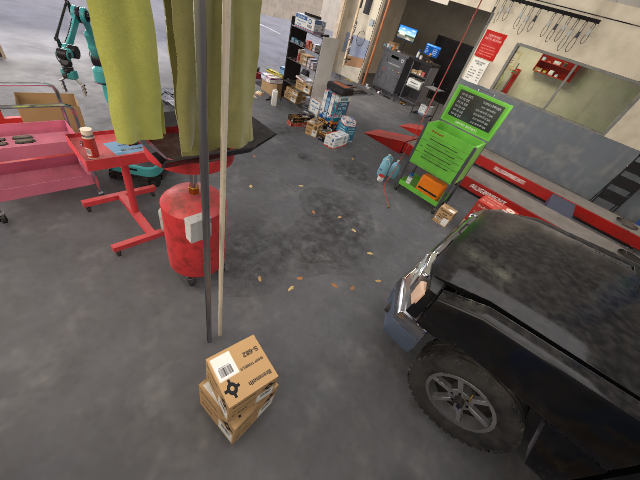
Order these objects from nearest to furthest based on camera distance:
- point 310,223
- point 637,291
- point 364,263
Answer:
point 637,291, point 364,263, point 310,223

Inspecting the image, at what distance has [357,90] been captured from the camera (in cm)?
828.1

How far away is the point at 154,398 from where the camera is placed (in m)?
1.637

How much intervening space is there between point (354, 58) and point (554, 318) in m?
9.507

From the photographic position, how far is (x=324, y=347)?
2.131m

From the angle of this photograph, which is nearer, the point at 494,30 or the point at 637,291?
the point at 637,291

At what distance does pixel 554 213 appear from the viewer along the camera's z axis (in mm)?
4496

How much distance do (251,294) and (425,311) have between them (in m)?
1.364

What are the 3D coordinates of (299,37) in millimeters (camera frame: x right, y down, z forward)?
(-391, -3865, 5345)

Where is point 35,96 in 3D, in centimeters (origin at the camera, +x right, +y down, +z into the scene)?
(-276.1, -139.3, 271.8)

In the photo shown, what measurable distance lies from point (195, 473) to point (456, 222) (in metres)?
3.943

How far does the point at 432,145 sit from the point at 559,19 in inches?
193.29

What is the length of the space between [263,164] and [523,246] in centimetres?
311.6

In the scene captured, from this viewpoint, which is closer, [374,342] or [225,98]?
[225,98]

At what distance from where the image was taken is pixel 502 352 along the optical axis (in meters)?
1.383

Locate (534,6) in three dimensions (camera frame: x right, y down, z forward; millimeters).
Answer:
(4374, -4761, 5710)

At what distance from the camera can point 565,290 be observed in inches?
63.86

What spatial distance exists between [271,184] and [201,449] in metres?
2.749

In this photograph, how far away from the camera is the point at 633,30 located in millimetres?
5051

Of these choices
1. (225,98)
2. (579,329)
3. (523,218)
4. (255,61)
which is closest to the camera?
(225,98)

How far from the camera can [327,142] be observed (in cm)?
478.1

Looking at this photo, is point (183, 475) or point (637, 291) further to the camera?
point (637, 291)

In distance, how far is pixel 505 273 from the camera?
5.430 ft
